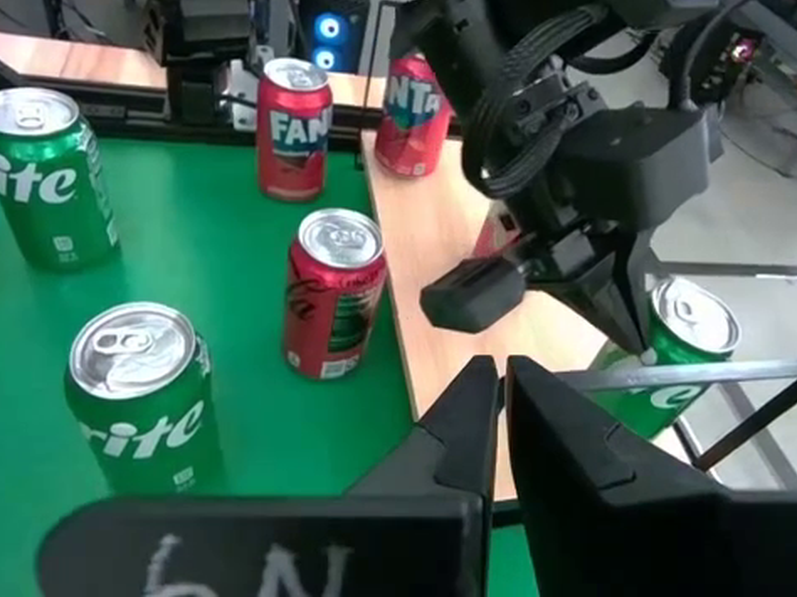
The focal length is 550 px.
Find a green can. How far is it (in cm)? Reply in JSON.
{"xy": [37, 148], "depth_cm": 34.4}
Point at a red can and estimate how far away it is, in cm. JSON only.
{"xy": [291, 89], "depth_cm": 45.6}
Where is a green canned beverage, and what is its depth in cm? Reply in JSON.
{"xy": [138, 372], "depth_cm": 25.2}
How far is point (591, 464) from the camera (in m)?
0.07
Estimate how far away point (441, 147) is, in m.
0.53
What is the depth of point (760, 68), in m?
3.27
